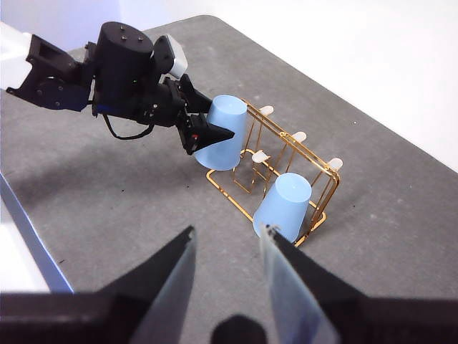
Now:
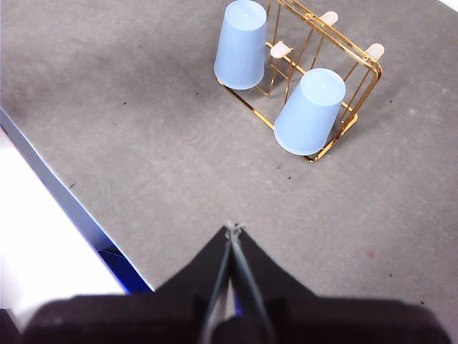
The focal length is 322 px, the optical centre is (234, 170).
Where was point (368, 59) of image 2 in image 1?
[328, 169]
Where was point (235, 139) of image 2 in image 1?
[218, 228]
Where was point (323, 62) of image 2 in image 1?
[297, 170]
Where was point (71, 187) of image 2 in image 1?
[60, 263]
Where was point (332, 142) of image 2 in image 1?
[304, 237]
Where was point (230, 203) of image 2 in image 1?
[209, 289]
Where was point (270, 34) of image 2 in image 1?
[252, 144]
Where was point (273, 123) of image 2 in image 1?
[252, 216]
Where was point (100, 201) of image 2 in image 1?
[85, 278]
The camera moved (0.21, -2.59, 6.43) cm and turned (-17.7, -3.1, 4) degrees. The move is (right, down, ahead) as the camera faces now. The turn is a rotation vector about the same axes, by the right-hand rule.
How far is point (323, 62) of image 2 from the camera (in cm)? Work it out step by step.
Match in image 1: (297, 170)
Lens distortion: small
Without the rotation = (297, 170) rotated by (17.7, 3.1, -4) degrees = (315, 61)
Parallax in x = 315 - 323 = -8 px, too small to triangulate
Depth by eye ≈ 59.5 cm
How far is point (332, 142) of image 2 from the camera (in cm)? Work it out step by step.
Match in image 1: (304, 237)
Lens distortion: small
Without the rotation = (304, 237) rotated by (17.7, 3.1, -4) degrees = (323, 131)
Parallax in y = 131 - 142 = -11 px
Pixels from centre = 131 - 170 = -39 px
Depth = (focal length * move down - pixels from centre * move ahead) / parallax = (322 * (-2.59) - (-39) * 6.43) / (-11) = (-833.98 - (-250.77)) / (-11) = -583.21 / (-11) = 53.0 cm
